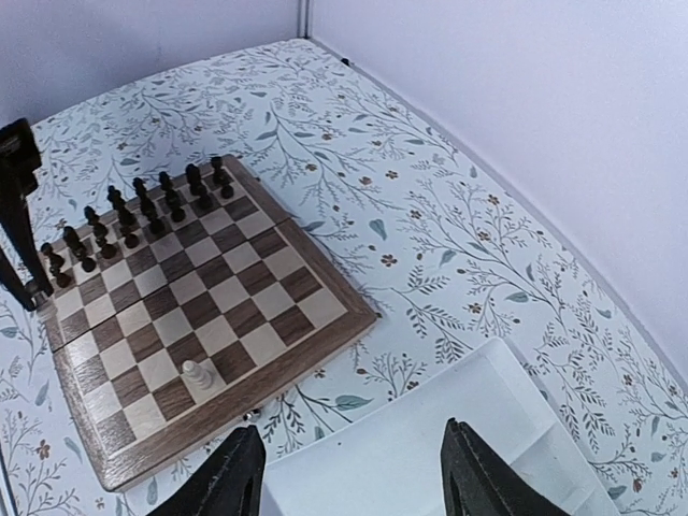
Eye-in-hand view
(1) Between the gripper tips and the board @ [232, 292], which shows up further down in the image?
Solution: the gripper tips
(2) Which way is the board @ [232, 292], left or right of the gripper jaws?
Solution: left
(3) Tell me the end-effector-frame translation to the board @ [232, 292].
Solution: 10.5 cm left; 8.4 cm down; 22.0 cm forward
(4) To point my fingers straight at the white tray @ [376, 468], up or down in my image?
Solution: down
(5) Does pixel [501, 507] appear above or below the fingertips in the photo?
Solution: below
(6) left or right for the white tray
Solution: right
